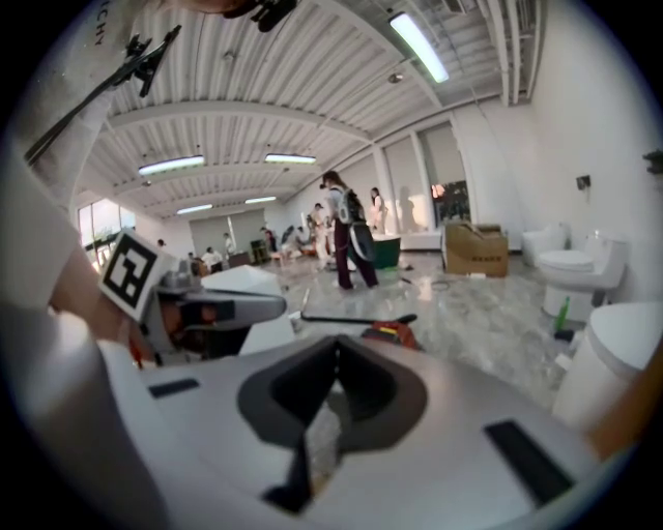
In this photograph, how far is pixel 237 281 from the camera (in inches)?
47.03

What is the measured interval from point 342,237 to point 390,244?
979 mm

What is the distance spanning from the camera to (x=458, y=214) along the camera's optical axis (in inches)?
99.03

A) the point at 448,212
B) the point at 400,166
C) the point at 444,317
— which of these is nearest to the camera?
the point at 444,317

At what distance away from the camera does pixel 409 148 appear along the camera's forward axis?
2762 mm

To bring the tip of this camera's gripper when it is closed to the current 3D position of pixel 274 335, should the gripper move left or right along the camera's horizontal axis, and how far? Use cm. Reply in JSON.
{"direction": "left", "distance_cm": 48.6}

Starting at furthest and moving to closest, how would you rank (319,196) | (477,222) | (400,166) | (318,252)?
1. (319,196)
2. (318,252)
3. (400,166)
4. (477,222)

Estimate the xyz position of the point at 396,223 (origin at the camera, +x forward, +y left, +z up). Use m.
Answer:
(3.510, -1.411, 0.880)

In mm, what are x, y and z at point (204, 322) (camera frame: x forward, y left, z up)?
(106, 115, -54)

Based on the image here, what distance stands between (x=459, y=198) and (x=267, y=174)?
16.341 ft

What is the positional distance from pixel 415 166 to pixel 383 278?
257.0 centimetres

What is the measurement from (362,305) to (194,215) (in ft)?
20.61

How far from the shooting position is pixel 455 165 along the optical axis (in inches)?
88.71

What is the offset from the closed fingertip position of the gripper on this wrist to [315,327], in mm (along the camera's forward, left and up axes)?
(1244, 188, -566)

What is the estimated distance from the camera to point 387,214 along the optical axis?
3.57 meters

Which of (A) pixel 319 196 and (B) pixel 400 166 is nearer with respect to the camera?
(B) pixel 400 166

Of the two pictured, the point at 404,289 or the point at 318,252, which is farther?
the point at 318,252

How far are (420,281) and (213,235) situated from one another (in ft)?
20.58

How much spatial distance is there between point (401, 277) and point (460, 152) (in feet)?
8.41

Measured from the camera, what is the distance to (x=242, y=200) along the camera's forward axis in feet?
15.55

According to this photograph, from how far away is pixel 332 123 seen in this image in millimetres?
2365

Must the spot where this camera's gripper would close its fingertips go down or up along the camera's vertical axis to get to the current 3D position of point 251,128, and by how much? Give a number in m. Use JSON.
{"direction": "up", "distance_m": 2.390}

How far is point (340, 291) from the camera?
206.9 cm

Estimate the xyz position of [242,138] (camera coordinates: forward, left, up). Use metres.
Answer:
(2.238, 1.781, 2.318)

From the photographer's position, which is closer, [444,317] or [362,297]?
[444,317]

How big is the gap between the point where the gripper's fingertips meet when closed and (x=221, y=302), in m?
0.10

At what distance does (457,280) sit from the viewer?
159.8cm
